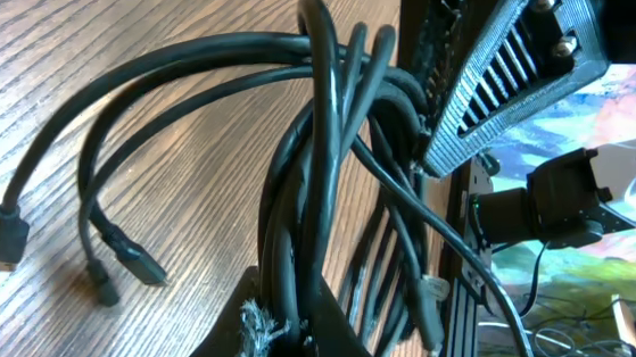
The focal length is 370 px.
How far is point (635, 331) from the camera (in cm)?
120.9
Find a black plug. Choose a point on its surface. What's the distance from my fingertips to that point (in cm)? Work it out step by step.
Where the fingertips would meet: at (287, 287), depth: about 9.5 cm
Black plug: at (6, 230), depth: about 15.7 cm
Ahead = object depth - fingertip depth = 15.7 - 9.5 = 6.2 cm
Right of the fingertips: about -12.1 cm
Down from the fingertips: about -0.2 cm
Straight-line distance = sqrt(ahead^2 + right^2 + down^2) = sqrt(6.2^2 + (-12.1)^2 + (-0.2)^2) = 13.6 cm
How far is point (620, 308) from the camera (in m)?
1.208
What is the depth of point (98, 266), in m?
0.181
